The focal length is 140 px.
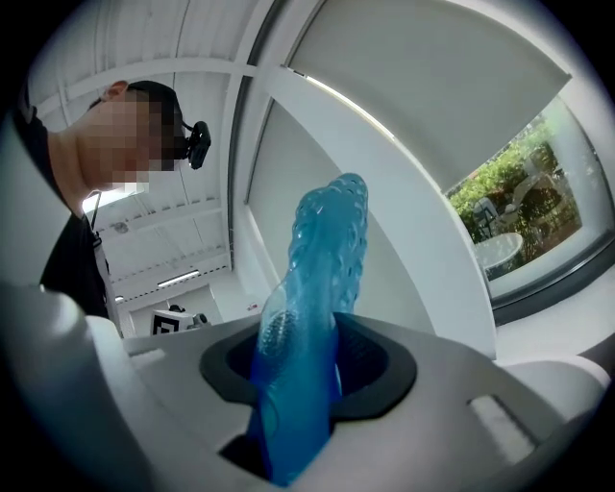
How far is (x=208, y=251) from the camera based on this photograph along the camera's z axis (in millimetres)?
2940

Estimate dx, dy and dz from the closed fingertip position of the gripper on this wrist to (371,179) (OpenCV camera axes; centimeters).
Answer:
(20.8, -26.5, 32.6)

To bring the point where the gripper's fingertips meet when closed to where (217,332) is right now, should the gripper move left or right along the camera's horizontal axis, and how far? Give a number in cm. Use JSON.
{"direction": "left", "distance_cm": 4.2}

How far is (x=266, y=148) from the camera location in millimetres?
1177

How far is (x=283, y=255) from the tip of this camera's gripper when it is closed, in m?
1.318

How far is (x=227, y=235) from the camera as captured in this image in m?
2.625

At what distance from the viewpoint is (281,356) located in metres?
0.070

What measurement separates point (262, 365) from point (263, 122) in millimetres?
1552

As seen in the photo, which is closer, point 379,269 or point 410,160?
point 410,160

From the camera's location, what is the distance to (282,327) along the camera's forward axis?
7.7 cm

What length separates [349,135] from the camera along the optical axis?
438mm

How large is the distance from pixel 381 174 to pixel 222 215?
2.349m

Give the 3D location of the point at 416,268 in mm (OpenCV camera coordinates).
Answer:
(327, 76, 385)

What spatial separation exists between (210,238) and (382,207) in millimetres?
3114

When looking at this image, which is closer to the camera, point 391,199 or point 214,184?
point 391,199

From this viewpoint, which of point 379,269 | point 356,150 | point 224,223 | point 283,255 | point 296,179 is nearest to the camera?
point 356,150

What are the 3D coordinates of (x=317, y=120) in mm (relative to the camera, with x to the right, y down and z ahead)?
(33, -545, 527)

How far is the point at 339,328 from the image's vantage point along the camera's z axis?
0.087 m

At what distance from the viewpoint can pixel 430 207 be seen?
31.1 cm

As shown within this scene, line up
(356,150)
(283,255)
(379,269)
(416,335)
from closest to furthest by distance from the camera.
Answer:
(416,335) < (356,150) < (379,269) < (283,255)

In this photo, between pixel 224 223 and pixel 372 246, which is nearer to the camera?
pixel 372 246

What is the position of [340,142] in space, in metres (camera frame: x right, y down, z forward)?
(0.116, -0.384, 0.480)

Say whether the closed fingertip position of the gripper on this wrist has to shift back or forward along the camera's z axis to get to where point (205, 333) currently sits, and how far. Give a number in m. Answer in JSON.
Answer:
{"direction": "back", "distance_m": 0.047}

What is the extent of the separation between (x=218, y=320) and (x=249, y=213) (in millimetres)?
3556

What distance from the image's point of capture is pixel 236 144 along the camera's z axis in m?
1.289

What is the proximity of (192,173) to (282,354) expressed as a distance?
202.6 cm

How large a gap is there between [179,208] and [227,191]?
719mm
